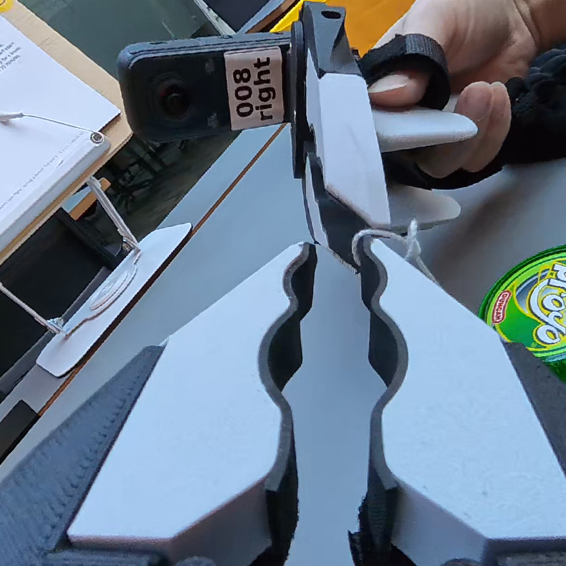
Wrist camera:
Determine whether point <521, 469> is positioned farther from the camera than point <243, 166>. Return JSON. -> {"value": false}
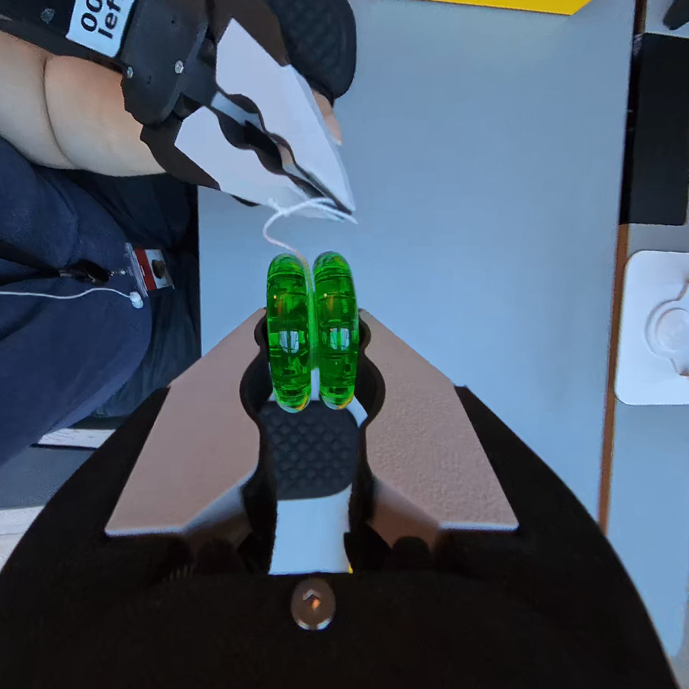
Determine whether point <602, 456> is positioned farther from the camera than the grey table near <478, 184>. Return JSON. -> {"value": true}
